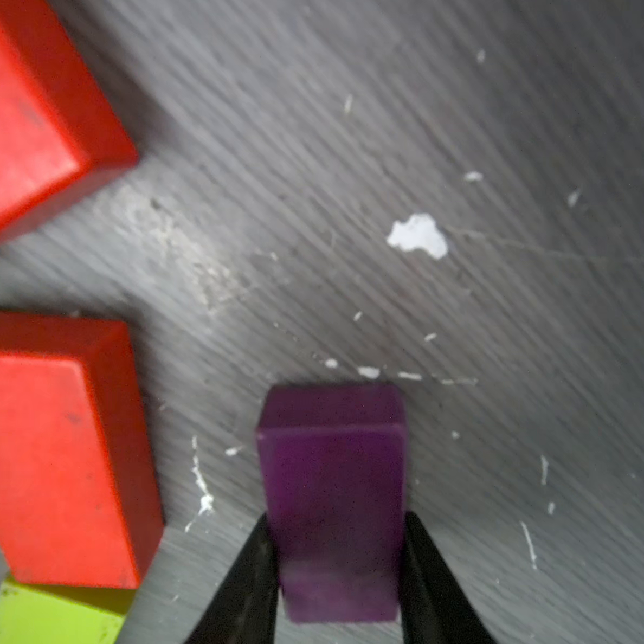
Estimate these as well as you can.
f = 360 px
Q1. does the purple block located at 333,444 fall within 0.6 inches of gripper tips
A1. No

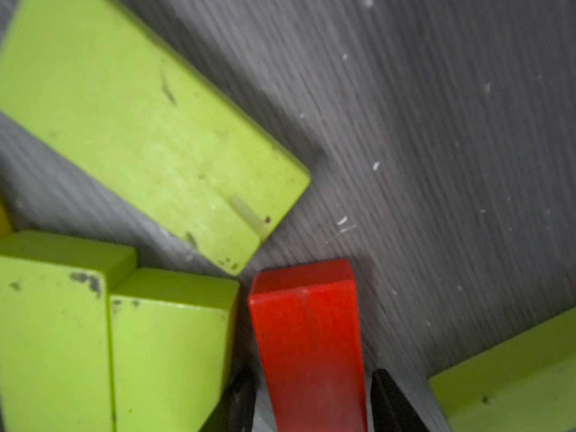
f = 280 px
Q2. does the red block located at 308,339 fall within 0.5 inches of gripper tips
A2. No

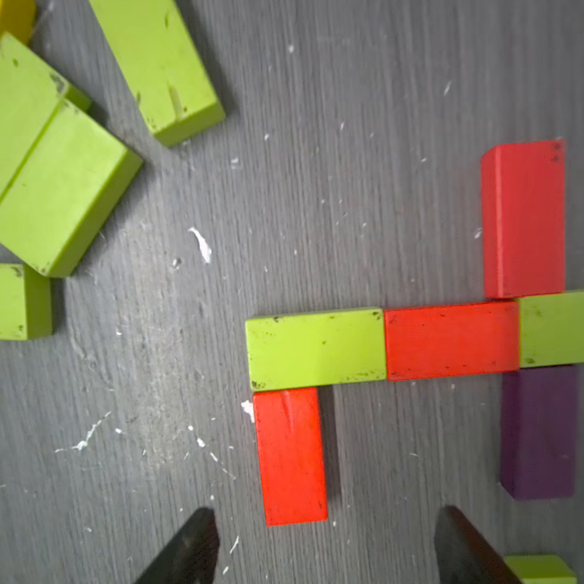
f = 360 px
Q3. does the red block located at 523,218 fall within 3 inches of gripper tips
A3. No

